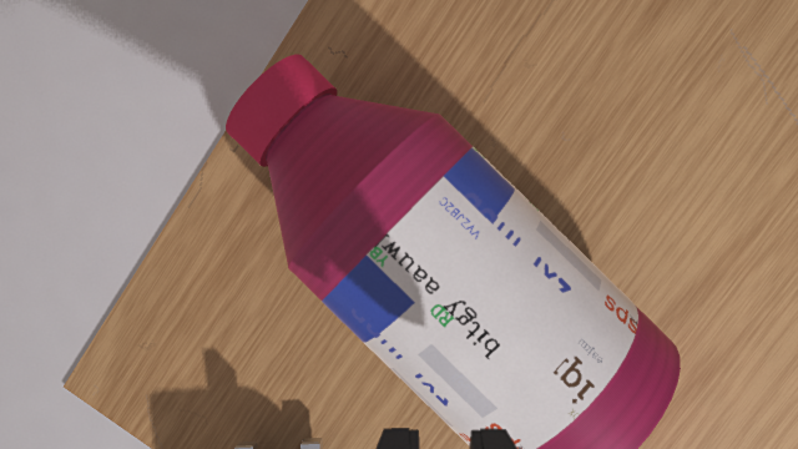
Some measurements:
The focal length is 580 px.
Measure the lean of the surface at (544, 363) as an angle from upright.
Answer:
83 deg
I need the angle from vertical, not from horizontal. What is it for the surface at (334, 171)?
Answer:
56 deg
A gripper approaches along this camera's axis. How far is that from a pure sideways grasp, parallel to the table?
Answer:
84 deg
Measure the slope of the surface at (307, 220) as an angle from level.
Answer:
42 deg
